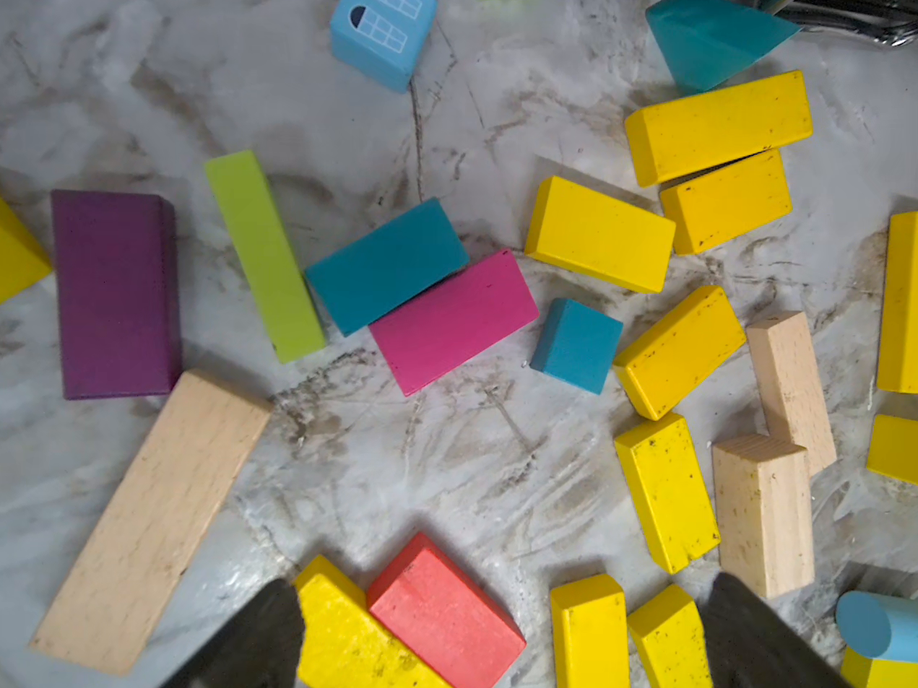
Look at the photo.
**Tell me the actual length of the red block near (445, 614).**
Around 6 centimeters, longest side.

